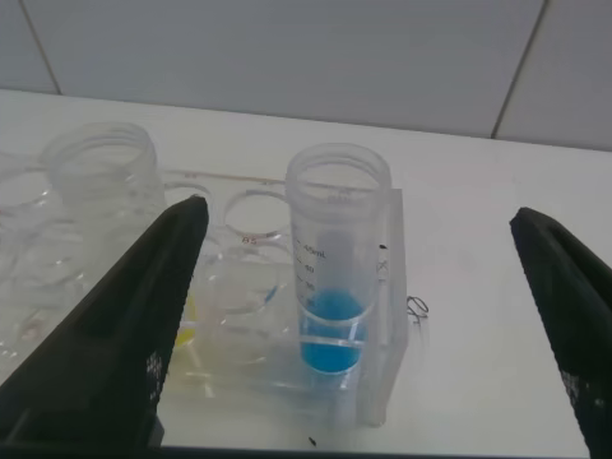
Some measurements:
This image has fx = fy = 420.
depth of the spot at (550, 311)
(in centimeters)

That's 9.5 centimeters.

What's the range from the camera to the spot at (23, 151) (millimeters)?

About 334 millimeters from the camera.

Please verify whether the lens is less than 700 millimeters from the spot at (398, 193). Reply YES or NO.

YES

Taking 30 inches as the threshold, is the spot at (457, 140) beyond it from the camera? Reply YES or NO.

NO

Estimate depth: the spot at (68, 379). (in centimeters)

Its depth is about 6.8 centimeters.

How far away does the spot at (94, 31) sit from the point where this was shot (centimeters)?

Around 34.6 centimeters.

